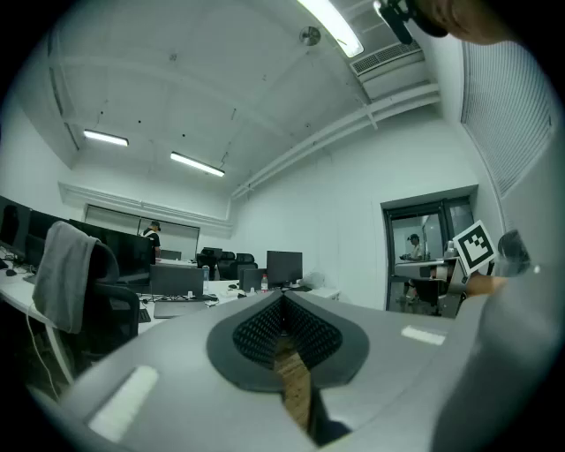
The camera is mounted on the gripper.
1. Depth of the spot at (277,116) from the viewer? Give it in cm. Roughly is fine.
198 centimetres
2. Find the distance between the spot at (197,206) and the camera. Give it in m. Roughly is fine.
3.49 metres
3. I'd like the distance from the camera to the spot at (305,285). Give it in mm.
1605 millimetres
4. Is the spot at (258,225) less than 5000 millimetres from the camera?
Yep
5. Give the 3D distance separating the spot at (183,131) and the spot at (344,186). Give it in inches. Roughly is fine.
130 inches
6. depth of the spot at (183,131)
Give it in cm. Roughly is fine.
207 centimetres
